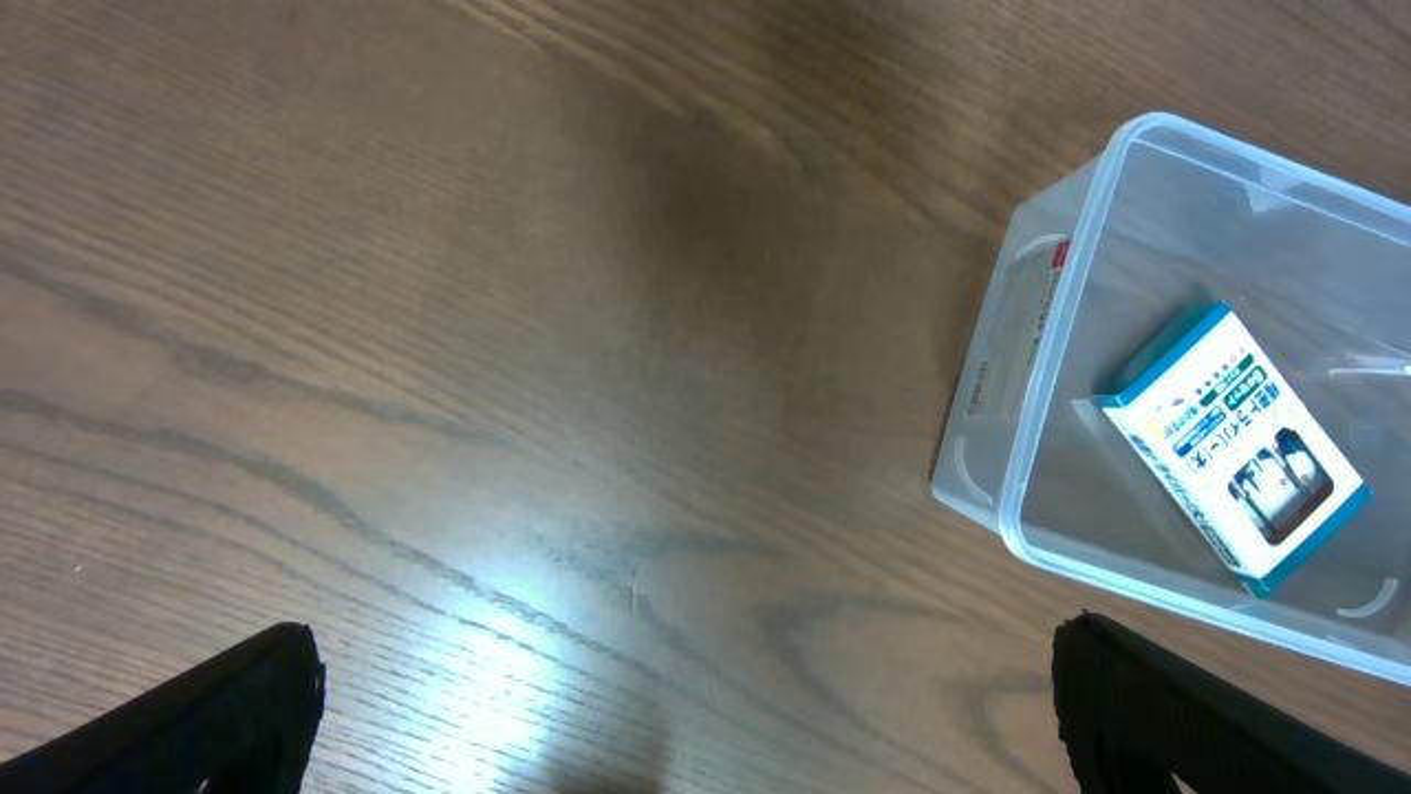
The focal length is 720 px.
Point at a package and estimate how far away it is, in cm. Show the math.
Location: (1207, 411)
Edge pixels: (1154, 343), (1316, 547)
Apparent size = √((1316 - 1154)² + (547 - 343)²) = 260 px
Actual size ≈ 13.3 cm
Depth = focal length · actual size / apparent size = 720 · 13.3 / 260 = 36.8 cm
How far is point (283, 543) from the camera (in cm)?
33.3
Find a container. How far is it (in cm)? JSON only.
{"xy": [1193, 221], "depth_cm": 37.6}
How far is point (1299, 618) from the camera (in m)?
0.395
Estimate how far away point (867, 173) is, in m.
0.366
